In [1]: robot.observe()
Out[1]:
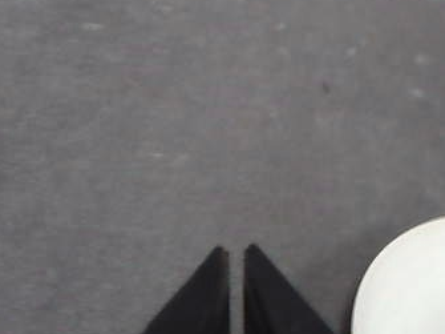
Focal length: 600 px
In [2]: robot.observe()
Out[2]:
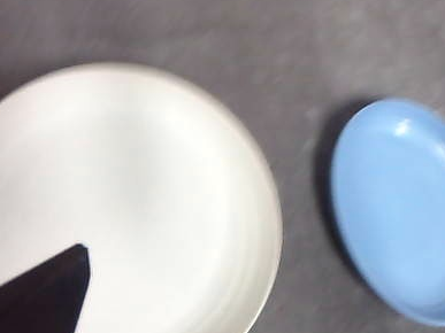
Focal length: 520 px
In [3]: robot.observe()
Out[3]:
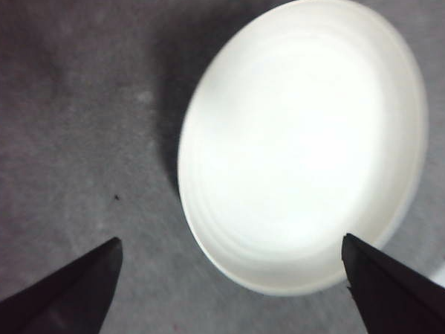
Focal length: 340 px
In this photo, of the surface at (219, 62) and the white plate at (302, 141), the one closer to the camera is the surface at (219, 62).
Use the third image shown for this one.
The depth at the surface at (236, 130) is 0.232 meters.
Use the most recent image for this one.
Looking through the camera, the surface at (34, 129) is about 0.206 meters away.
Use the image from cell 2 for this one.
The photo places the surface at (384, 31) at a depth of 0.536 meters.
